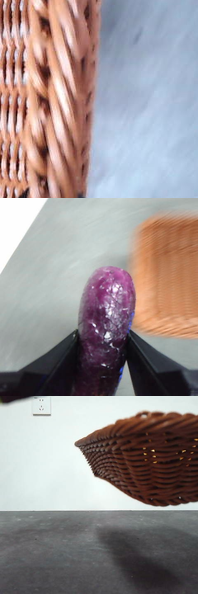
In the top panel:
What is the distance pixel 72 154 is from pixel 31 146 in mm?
11

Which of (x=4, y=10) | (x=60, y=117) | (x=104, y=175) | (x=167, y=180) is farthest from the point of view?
(x=104, y=175)

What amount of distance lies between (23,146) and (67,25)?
0.082 m

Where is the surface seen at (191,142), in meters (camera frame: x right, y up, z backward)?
(0.064, -0.031, -0.268)

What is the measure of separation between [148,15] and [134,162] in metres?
0.113

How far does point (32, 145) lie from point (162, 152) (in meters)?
0.193

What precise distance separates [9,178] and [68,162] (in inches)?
3.10

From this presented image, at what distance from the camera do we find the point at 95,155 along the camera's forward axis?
0.977 feet

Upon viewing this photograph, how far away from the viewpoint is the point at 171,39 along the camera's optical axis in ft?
0.939

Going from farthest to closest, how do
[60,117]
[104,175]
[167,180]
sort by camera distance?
[104,175] → [167,180] → [60,117]

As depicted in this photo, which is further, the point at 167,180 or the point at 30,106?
the point at 167,180

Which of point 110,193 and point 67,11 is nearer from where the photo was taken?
point 67,11

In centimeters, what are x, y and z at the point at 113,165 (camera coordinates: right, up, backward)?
(1.1, -5.2, -29.0)

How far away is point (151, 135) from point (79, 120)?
19.0 cm

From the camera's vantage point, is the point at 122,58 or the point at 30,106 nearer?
the point at 30,106

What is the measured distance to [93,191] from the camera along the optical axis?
0.962 feet

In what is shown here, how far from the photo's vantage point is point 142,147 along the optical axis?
28.2 cm

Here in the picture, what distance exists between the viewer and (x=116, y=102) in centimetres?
29.7

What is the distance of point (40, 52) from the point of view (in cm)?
9.6

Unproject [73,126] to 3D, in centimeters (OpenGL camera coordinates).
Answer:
(-0.6, -0.7, -9.4)

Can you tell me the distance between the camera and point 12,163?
16.2cm

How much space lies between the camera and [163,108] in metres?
0.280

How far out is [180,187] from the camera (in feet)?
0.873
